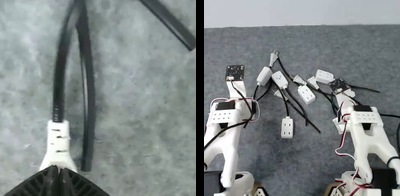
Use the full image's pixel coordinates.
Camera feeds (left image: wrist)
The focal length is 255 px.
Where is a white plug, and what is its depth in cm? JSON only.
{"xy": [59, 142], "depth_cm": 12.9}
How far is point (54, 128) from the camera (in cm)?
12.8
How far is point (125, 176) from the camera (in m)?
0.137
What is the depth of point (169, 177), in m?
0.140
